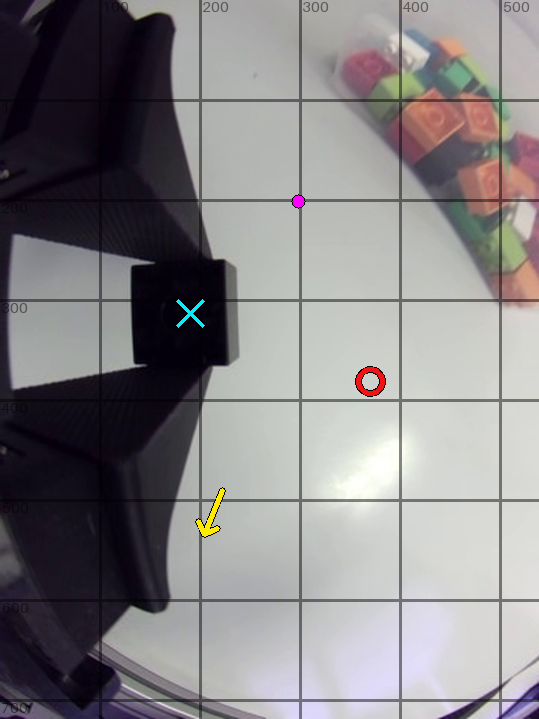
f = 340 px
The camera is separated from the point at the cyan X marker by 0.10 m.
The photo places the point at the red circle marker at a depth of 0.21 m.
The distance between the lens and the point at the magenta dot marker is 0.20 m.
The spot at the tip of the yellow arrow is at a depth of 0.21 m.
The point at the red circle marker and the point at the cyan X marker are 0.14 m apart.
